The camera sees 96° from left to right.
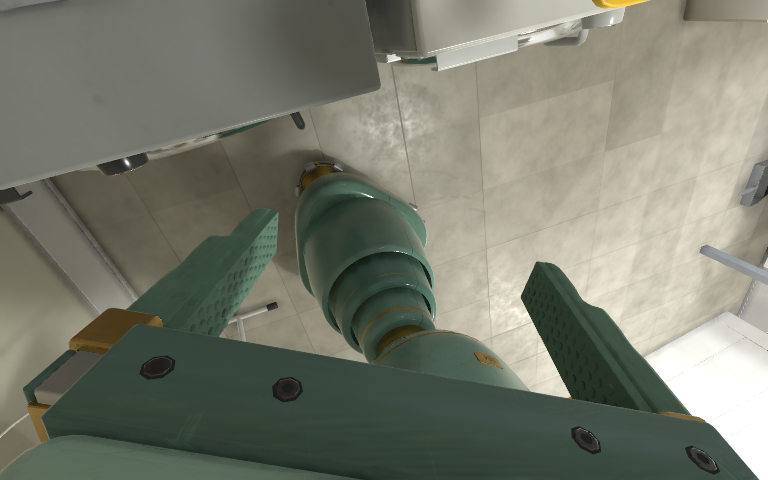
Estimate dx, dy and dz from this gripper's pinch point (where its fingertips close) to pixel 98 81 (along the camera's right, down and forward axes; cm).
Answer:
(-26.4, -14.8, 15.9)

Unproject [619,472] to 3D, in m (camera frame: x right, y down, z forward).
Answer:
(0.037, 0.036, 0.054)

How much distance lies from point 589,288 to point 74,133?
226.3cm

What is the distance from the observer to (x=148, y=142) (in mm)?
343

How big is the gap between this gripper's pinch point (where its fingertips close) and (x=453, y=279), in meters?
1.579

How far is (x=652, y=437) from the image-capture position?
62 millimetres

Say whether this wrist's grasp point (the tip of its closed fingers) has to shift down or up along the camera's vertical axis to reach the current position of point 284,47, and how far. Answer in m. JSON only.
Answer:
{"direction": "up", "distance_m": 0.193}

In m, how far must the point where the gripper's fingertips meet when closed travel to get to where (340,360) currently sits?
0.091

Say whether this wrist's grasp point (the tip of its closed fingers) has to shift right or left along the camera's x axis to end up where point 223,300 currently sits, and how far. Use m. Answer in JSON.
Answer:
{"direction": "left", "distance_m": 0.056}

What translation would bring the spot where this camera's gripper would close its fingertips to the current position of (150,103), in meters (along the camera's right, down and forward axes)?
(-0.229, -0.136, 0.177)

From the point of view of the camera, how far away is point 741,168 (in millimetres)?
1883

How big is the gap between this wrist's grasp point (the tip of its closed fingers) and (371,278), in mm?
658

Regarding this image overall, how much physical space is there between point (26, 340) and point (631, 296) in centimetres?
273.2

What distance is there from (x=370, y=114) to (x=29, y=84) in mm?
1004

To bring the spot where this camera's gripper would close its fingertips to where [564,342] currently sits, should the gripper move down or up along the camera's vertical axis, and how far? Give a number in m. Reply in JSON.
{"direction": "down", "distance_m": 0.028}

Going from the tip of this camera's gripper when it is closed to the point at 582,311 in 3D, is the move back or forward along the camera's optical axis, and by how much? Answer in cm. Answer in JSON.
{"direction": "back", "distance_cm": 3.4}

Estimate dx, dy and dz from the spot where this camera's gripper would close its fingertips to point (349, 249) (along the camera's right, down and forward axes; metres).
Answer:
(-0.095, 0.017, 0.716)

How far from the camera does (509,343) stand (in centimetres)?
203.9

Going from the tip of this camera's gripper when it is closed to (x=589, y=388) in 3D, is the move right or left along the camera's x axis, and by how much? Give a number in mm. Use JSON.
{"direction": "right", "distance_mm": 51}

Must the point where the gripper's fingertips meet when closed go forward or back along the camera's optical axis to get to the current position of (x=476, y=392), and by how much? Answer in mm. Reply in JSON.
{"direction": "back", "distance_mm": 89}
